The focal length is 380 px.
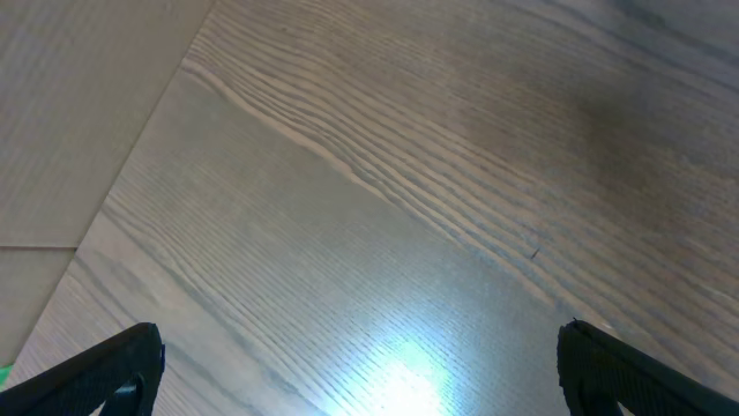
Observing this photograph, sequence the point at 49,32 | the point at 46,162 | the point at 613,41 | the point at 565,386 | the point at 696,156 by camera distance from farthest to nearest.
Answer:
the point at 46,162 > the point at 49,32 > the point at 613,41 > the point at 696,156 > the point at 565,386

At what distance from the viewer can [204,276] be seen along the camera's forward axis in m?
0.39

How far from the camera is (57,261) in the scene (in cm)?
43.5

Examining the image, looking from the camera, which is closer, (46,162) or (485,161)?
(485,161)

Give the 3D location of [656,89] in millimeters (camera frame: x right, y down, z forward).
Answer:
(216, -91, 282)

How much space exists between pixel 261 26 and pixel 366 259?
271 mm

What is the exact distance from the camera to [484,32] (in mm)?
325

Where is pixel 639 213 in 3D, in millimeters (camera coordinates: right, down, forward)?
(200, 3, 278)

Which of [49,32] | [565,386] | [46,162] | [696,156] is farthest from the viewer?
[46,162]

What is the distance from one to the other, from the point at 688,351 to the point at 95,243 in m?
0.58

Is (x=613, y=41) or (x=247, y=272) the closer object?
(x=613, y=41)

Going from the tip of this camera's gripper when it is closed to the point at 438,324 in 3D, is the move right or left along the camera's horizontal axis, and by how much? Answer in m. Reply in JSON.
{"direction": "right", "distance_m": 0.056}

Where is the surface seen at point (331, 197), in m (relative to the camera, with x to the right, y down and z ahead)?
(-0.038, -0.011, 0.352)

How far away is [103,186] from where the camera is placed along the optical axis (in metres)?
0.43

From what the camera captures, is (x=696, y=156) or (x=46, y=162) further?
(x=46, y=162)

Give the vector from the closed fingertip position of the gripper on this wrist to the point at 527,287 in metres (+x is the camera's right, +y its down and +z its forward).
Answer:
(0.123, 0.028, 0.200)

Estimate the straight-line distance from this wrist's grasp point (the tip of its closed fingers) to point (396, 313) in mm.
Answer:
236

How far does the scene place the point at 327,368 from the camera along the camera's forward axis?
33.7cm

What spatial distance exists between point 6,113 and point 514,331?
0.47m

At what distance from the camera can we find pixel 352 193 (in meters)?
0.35

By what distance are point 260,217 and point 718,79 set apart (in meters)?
0.39

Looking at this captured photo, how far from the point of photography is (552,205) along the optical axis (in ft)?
0.97

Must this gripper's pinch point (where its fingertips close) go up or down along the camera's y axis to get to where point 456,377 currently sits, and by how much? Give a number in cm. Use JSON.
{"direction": "down", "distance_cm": 10.3}

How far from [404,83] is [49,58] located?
316 mm

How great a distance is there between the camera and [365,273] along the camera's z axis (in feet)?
1.10

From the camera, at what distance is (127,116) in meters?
0.41

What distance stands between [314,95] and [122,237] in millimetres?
275
